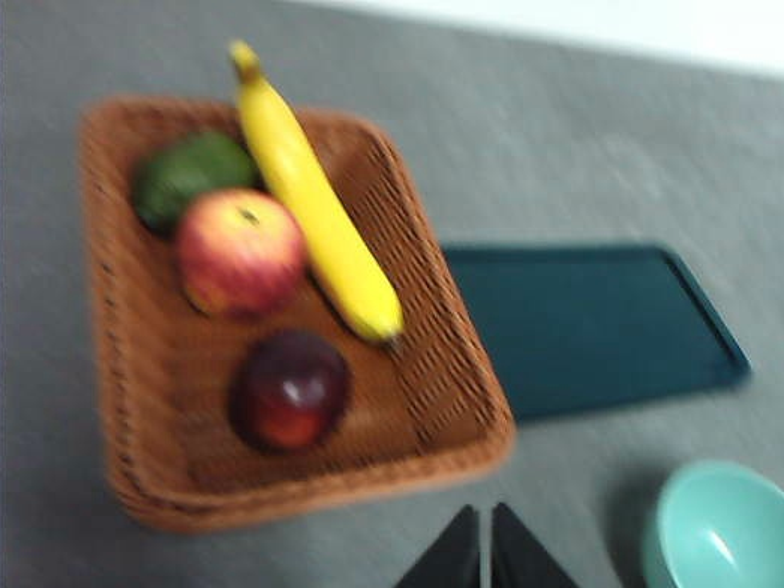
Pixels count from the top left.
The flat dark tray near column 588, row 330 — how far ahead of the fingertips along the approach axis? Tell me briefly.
Estimated 16.0 in.
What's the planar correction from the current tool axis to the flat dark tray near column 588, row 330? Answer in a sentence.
Shift 3.1 in to the right and 3.7 in down.
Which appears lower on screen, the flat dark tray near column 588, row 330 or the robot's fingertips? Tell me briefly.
In the image, the robot's fingertips appear lower than the flat dark tray near column 588, row 330.
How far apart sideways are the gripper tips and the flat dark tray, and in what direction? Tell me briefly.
3.1 in to the right or so.
